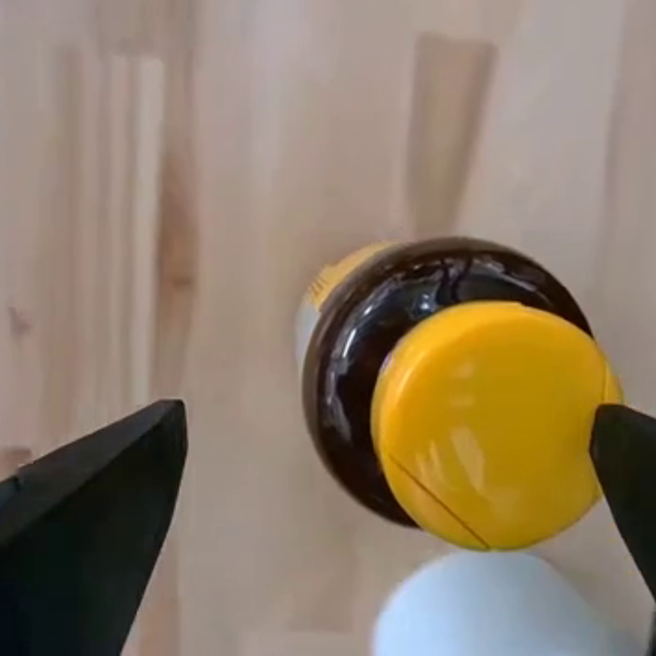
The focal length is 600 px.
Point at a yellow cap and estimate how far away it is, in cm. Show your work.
Pixel: (498, 379)
Opposite edges: (462, 546), (520, 305)
Apparent size = √((520 - 462)² + (546 - 305)²) = 248 px
Physical size ≈ 4.4 cm
Depth = focal length · physical size / apparent size = 600 · 4.4 / 248 = 10.6 cm
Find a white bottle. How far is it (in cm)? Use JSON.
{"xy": [485, 603], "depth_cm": 25.7}
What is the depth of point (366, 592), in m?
0.255
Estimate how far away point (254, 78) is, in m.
0.223
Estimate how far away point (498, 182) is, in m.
0.237
